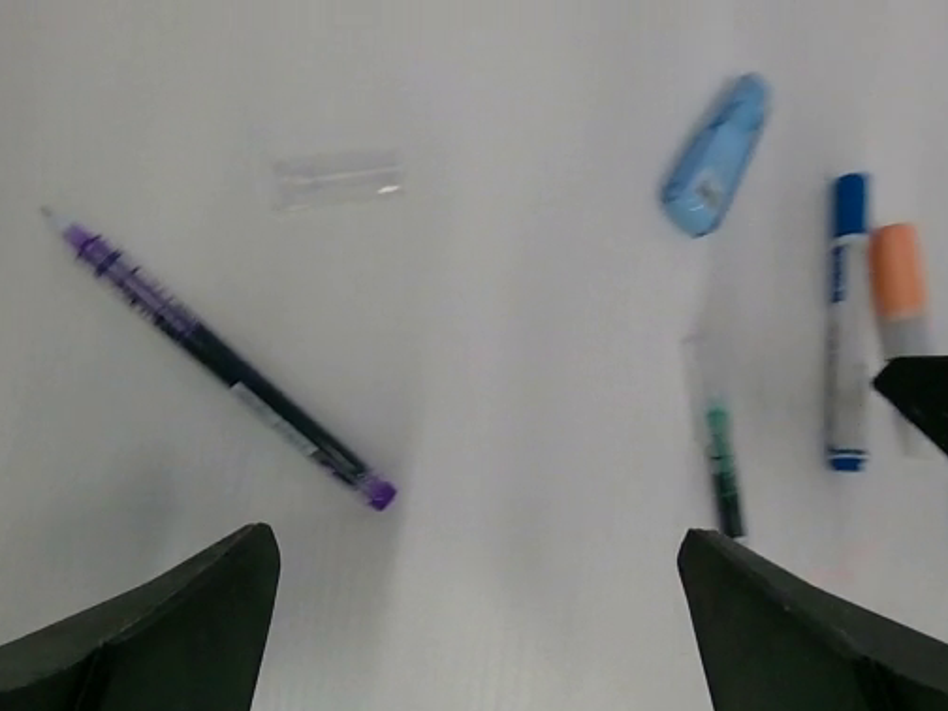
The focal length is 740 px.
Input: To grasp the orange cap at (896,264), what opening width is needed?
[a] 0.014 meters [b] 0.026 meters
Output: [b] 0.026 meters
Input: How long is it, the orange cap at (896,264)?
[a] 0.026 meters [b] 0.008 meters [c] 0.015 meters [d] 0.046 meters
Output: [d] 0.046 meters
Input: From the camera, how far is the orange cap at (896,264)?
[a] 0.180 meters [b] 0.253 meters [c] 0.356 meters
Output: [c] 0.356 meters
